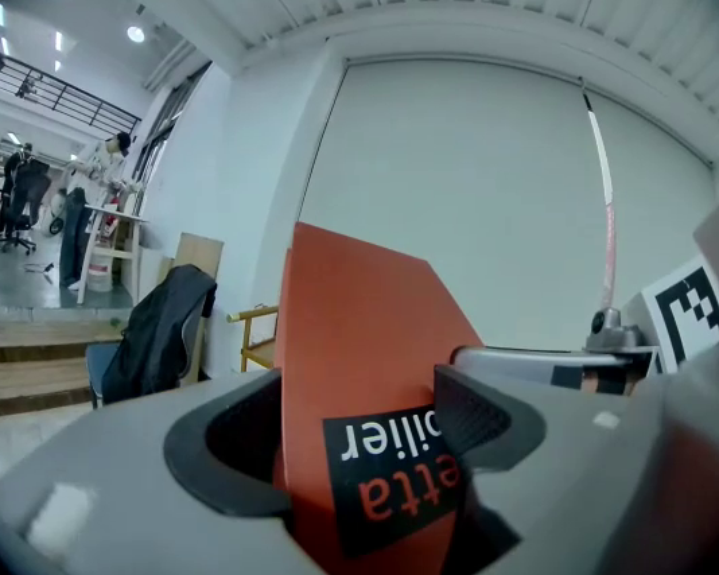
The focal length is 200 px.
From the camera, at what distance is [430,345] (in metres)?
0.117

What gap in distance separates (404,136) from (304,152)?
59.3 centimetres

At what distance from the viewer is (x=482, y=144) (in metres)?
0.798

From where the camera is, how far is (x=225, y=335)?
1079mm

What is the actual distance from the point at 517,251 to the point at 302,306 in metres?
1.024

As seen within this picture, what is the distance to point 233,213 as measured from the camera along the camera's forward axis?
106.7 cm

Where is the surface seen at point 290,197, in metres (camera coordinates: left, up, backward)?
(0.398, 0.509, -1.053)

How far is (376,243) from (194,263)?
1.261m

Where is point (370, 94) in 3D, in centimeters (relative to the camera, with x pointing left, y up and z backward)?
(-6.9, 125.1, -98.8)

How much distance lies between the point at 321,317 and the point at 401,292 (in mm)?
59

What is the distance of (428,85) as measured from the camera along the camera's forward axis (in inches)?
34.07

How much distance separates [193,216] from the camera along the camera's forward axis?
1239 mm

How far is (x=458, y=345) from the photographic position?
0.124m

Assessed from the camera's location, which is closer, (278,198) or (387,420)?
(387,420)

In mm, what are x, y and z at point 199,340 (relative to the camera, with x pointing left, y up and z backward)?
(1028, -358, -1113)

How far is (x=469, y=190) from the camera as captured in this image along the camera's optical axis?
838 mm

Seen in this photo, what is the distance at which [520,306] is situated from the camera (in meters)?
0.778

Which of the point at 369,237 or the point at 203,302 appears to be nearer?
the point at 203,302

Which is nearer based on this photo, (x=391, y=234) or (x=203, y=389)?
(x=203, y=389)

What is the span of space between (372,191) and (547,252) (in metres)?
0.922

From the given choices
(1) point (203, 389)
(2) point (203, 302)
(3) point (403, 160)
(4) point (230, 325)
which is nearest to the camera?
(1) point (203, 389)

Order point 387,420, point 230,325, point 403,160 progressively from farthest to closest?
point 230,325 → point 403,160 → point 387,420

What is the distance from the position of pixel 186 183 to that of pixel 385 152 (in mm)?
1707
